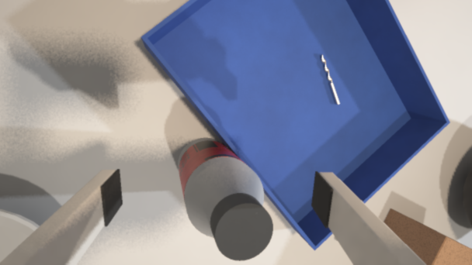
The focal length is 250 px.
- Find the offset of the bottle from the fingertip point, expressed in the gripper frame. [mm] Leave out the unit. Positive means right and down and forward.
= [+3, +8, +3]
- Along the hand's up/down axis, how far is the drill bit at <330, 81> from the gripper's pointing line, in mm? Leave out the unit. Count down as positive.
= -41
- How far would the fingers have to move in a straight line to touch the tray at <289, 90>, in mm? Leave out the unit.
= 155
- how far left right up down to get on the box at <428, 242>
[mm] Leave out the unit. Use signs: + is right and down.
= [+210, +115]
